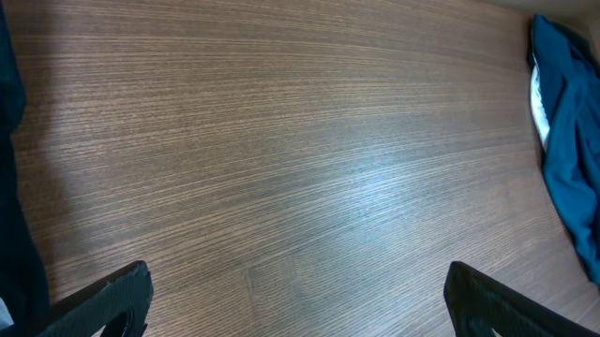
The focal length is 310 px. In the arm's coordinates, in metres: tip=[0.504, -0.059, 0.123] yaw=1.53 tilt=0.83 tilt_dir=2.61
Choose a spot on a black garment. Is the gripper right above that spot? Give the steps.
Black garment: at (23, 284)
Going straight down, the gripper lands at: (209, 260)
Offset right in the image ≈ -0.095 m
Offset up in the image ≈ -0.011 m
Image right, in the arm's axes = (cos(yaw), sin(yaw)) = (cos(1.53), sin(1.53)) = (0.041, 0.999)
Image up, in the arm's axes = (-sin(yaw), cos(yaw)) = (-0.999, 0.041)
Move = offset right × image right + offset up × image up = -0.095 × (0.041, 0.999) + (-0.011) × (-0.999, 0.041) = (0.007, -0.095) m
New position = tip + move = (0.504, -0.059) + (0.007, -0.095) = (0.511, -0.154) m
Distance to move = √(0.007² + (-0.095)²) = 0.095 m
Lined up (within 0.02 m)? 0.095 ≥ 0.02, so no
